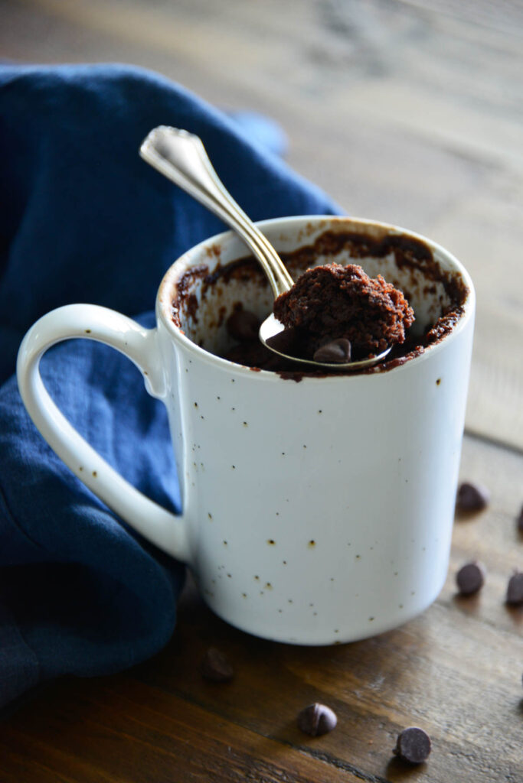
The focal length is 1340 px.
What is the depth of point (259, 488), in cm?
34.0
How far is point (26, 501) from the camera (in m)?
0.365
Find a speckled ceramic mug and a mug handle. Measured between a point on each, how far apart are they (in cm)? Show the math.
Speckled ceramic mug: at (288, 446), depth ≈ 33.1 cm
Mug handle: at (73, 441), depth ≈ 36.3 cm
Difference across the image ≈ 5.8 cm
Depth difference = 36.3 - 33.1 = 3.2 cm
Total distance = √(difference across the image² + depth difference²) = √(5.8² + 3.2²) = 6.6 cm
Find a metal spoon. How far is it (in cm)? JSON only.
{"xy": [215, 196], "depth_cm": 38.6}
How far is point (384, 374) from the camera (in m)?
0.323
